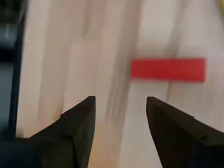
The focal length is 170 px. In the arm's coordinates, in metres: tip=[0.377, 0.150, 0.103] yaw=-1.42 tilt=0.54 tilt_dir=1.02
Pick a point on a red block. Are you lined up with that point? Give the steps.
Red block: at (167, 69)
Spot straight below the gripper: (153, 87)
Gap right in the image ≈ 0.017 m
Gap up in the image ≈ 0.021 m
Image right, in the arm's axes = (cos(yaw), sin(yaw)) = (cos(-1.42), sin(-1.42)) = (0.150, -0.989)
Image up, in the arm's axes = (-sin(yaw), cos(yaw)) = (0.989, 0.150)
Move = gap right × image right + gap up × image up = 0.017 × (0.150, -0.989) + 0.021 × (0.989, 0.150) = (0.023, -0.014) m
New position = tip + move = (0.377, 0.150) + (0.023, -0.014) = (0.400, 0.136) m
Distance to move = √(0.023² + (-0.014)²) = 0.027 m
Lined up (within 0.02 m)? 0.027 ≥ 0.02, so no
